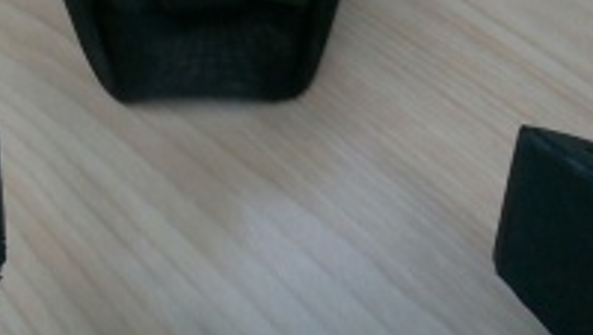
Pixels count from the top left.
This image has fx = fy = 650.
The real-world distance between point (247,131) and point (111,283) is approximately 5 cm.
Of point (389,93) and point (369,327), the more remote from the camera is point (389,93).
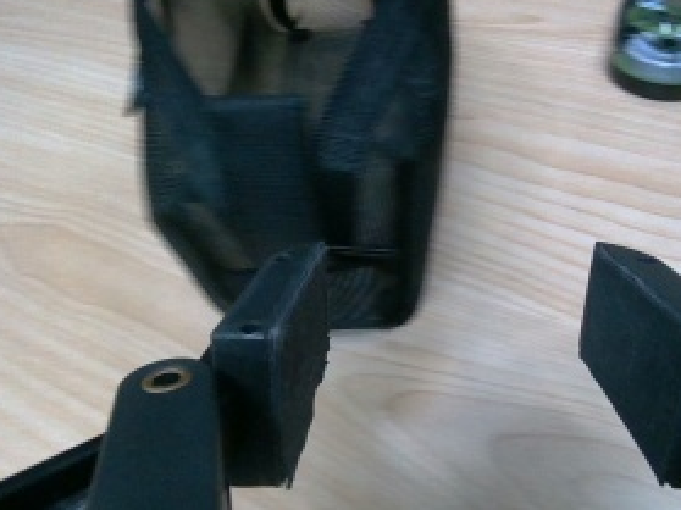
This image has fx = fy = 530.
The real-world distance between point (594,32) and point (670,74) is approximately 6 cm.
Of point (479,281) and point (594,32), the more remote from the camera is point (594,32).
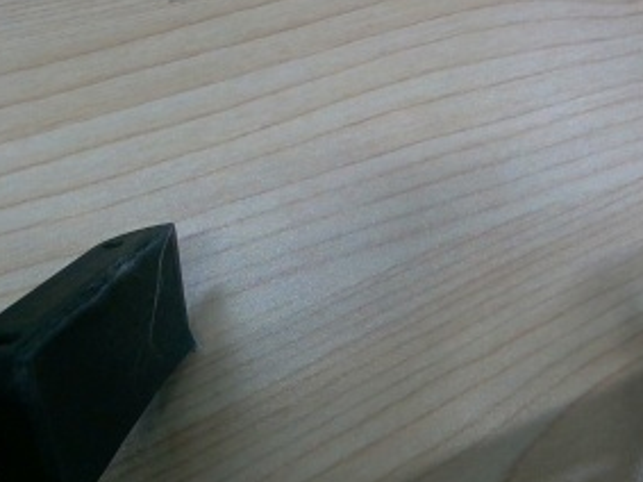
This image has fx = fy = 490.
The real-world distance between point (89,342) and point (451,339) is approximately 6 cm.
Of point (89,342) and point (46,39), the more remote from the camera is point (46,39).
